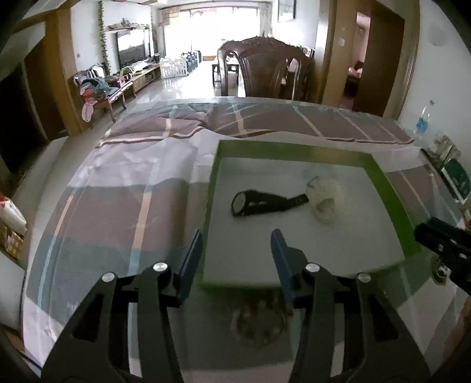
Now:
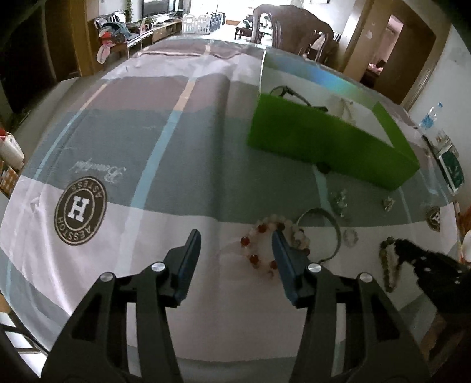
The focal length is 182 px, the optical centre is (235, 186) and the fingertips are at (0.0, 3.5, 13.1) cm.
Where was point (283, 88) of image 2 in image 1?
[246, 193]
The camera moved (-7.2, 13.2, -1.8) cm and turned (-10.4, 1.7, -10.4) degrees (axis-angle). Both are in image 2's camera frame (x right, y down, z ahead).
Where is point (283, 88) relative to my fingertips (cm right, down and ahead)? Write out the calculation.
Same point in image 1: (246, 193)
Lens distortion: too large to triangulate
Depth by eye ≈ 25.9 cm
Right of the camera ≈ 7.9 cm
Down from the camera ≈ -16.2 cm
From the fingertips = (right, down, depth) - fingertips = (7.9, -16.2, 25.9) - (0.0, 3.5, 13.1) = (7.9, -19.7, 12.8) cm
Would closing now pinch that exact spot? no
